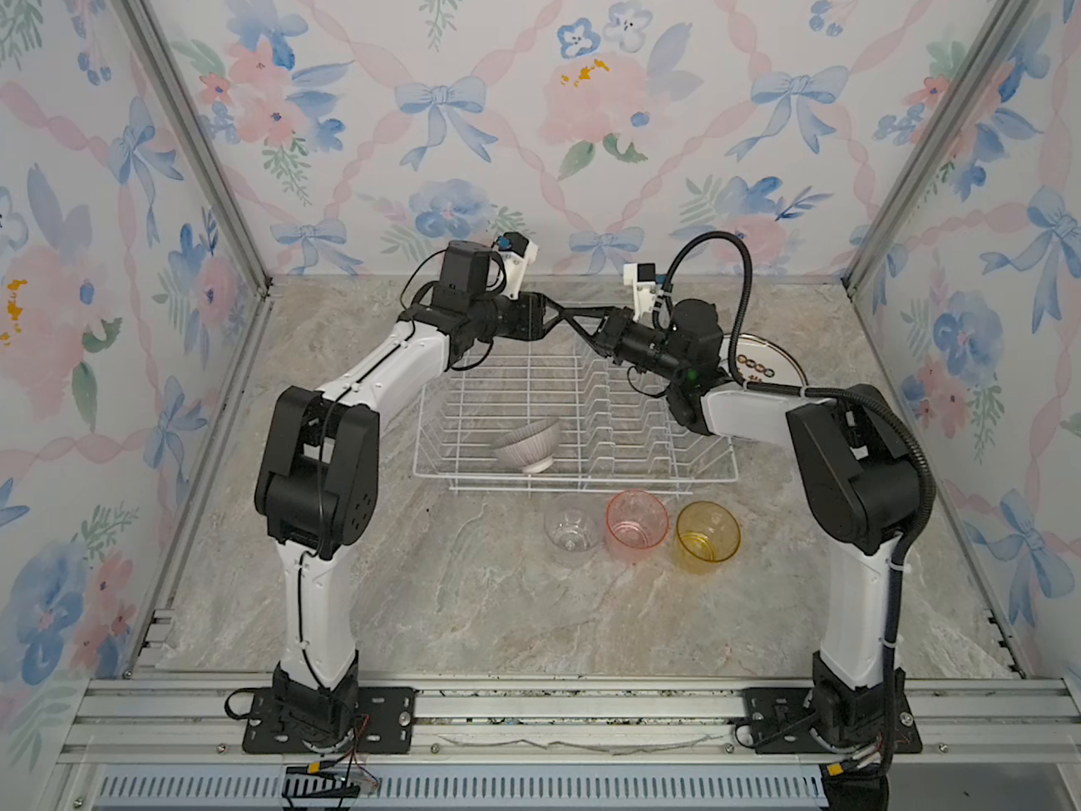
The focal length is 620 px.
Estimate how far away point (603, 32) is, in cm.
90.4
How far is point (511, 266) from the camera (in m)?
0.86
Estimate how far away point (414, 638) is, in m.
0.82
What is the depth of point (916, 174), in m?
1.04
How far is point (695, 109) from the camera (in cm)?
99.1
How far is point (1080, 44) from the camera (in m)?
0.77
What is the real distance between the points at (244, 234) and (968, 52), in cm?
122.1
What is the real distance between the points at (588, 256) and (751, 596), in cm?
66.7
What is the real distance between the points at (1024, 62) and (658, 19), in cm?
50.4
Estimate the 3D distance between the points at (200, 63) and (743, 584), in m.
1.09
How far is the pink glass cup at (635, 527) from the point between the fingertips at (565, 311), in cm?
33.2
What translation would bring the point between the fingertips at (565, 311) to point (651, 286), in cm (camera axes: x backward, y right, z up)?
3.4, 12.0, 3.4
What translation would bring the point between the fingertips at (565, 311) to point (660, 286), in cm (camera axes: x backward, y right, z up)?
3.3, 13.4, 3.4
